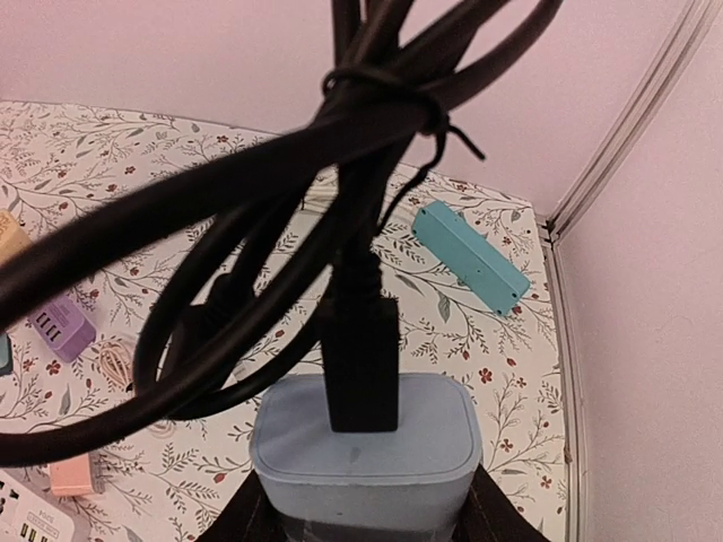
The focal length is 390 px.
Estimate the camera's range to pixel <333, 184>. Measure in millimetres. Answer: 508 millimetres
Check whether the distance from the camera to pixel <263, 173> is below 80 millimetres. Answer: yes
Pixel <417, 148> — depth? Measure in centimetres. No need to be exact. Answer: 55 centimetres
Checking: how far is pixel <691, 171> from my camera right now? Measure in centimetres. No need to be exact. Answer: 32 centimetres
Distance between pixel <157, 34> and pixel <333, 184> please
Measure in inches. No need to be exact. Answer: 14 inches
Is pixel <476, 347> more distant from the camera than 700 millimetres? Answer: no
